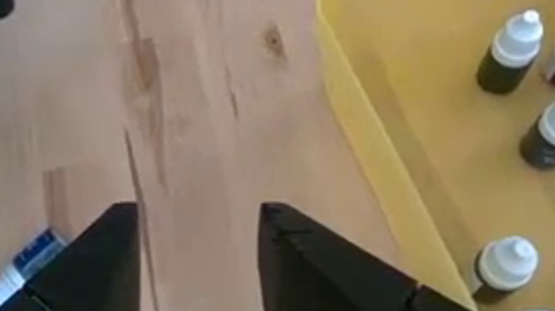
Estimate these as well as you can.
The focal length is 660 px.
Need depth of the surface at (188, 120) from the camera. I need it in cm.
Roughly 32.5 centimetres.
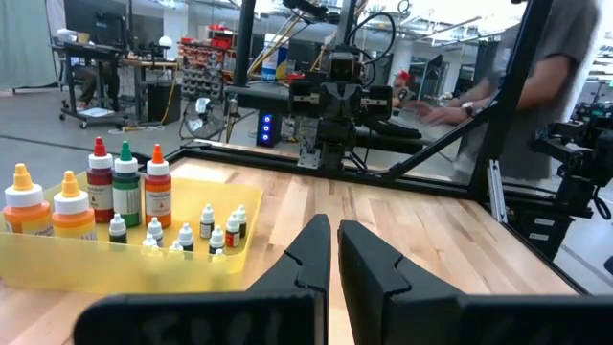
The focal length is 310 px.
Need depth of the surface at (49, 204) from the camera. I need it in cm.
Roughly 31.1 centimetres.
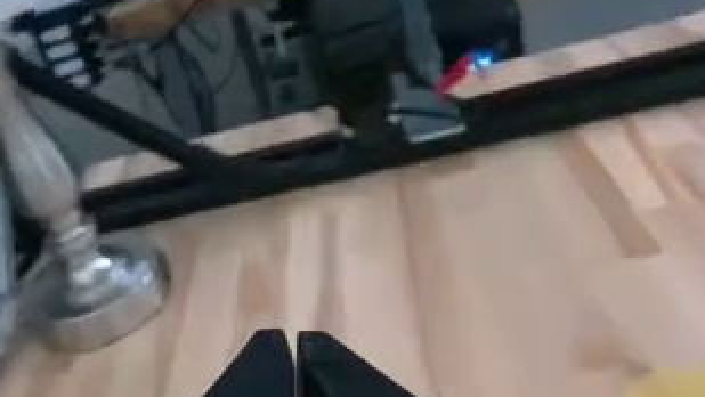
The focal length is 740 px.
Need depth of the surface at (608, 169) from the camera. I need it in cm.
Roughly 64.1 centimetres.
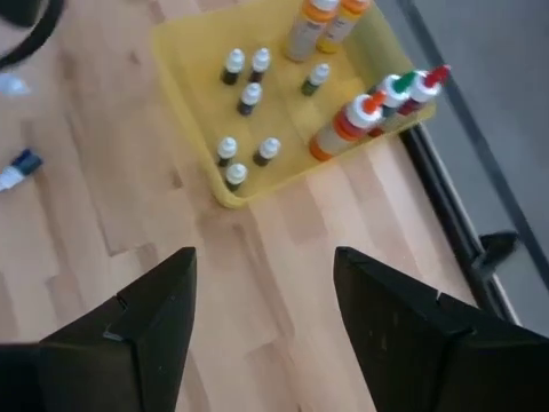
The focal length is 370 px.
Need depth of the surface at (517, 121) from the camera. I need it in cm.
Roughly 182.5 centimetres.
